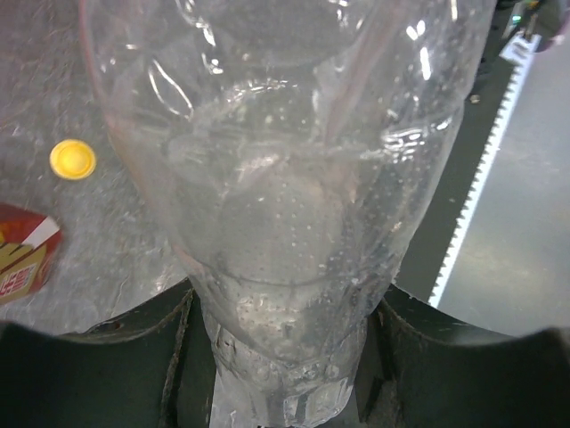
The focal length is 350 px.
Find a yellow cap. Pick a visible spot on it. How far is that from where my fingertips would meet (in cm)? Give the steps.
Where the fingertips would meet: pixel (285, 261), depth ≈ 14.9 cm
Yellow cap: pixel (72, 158), depth ≈ 27.5 cm
Ahead = object depth - fingertip depth = 27.5 - 14.9 = 12.6 cm
Right of the fingertips ≈ -17.1 cm
Down from the fingertips ≈ -6.5 cm
Total distance = √(ahead² + right² + down²) = √(12.6² + (-17.1)² + (-6.5)²) = 22.2 cm
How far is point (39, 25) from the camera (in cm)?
27.5
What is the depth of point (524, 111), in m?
0.39
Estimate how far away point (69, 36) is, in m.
0.28
